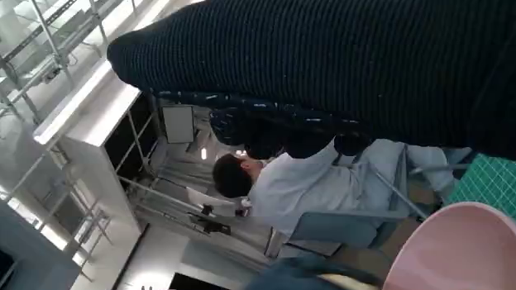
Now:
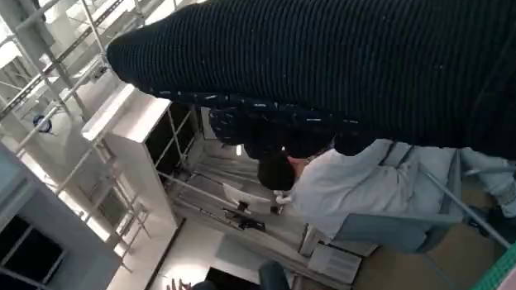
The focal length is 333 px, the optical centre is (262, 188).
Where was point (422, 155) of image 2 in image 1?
[371, 156]
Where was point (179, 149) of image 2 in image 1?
[141, 153]
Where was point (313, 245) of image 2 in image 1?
[279, 247]
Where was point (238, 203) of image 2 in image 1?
[202, 207]
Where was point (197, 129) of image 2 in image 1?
[160, 132]
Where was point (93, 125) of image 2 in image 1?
[46, 128]
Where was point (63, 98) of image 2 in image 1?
[11, 100]
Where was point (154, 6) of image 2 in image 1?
[111, 6]
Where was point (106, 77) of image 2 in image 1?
[60, 78]
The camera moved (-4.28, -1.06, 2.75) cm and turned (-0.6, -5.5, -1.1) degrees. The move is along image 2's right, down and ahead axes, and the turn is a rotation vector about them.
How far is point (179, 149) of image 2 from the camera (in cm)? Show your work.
Match in image 1: (141, 153)
Lens distortion: small
Corrected for the turn = (141, 153) rotated by (0.6, 5.5, 1.1) degrees = (177, 149)
Parallax in x = 177 - 179 = -2 px, too small to triangulate
Estimated depth ~ 495.3 cm
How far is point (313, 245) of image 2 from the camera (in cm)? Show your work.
Match in image 1: (279, 247)
Lens distortion: small
Corrected for the turn = (279, 247) rotated by (0.6, 5.5, 1.1) degrees = (310, 245)
Parallax in x = 310 - 313 = -3 px, too small to triangulate
Estimated depth ~ 434.5 cm
